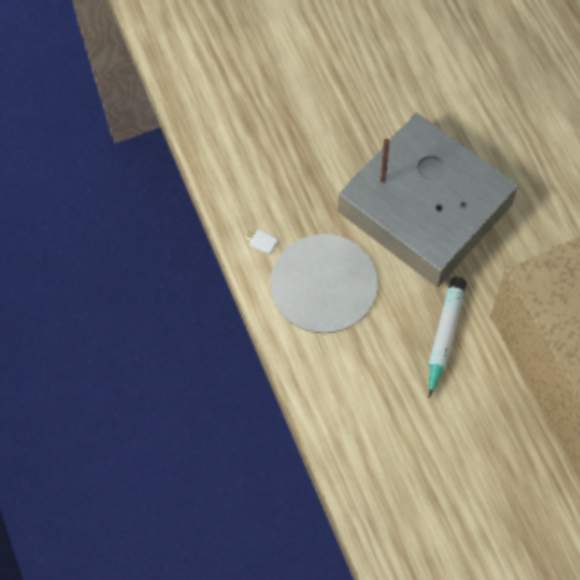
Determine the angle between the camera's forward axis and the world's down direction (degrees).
24°
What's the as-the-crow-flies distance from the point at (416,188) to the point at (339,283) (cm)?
10.3 cm
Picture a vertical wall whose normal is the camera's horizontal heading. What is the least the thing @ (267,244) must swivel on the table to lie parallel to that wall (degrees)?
28°
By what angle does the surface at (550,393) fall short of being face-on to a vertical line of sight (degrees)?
90°
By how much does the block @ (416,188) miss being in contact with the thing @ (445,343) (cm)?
0.5 cm
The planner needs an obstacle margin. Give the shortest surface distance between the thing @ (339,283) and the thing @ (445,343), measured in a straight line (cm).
5.7 cm
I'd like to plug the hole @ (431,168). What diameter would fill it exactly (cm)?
2.4 cm
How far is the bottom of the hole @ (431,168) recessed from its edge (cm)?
0.5 cm
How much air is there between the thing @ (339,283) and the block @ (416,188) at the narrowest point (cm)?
1.4 cm
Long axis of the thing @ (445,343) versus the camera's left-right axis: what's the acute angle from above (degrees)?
74°
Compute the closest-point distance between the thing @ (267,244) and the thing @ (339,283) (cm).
0.8 cm
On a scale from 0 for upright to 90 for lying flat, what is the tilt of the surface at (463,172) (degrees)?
90°
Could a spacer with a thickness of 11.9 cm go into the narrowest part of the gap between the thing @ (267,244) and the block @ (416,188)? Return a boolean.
False
